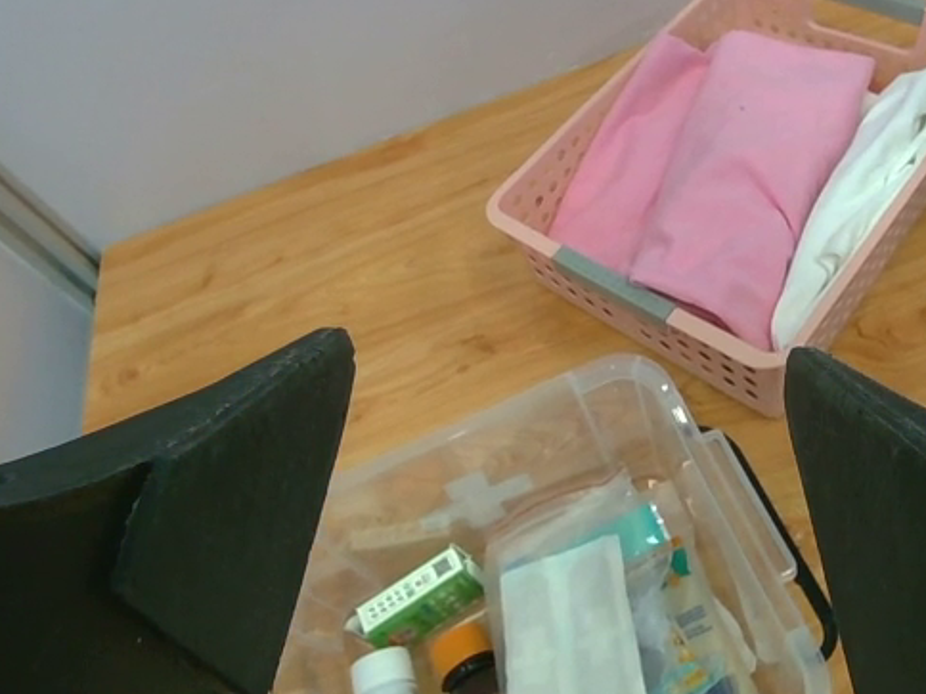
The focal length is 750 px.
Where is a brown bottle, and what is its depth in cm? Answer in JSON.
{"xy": [462, 652], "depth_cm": 35.0}
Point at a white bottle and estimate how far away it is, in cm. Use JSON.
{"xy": [385, 677], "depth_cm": 34.8}
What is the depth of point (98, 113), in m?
0.554
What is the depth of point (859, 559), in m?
0.108
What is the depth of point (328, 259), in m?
0.576
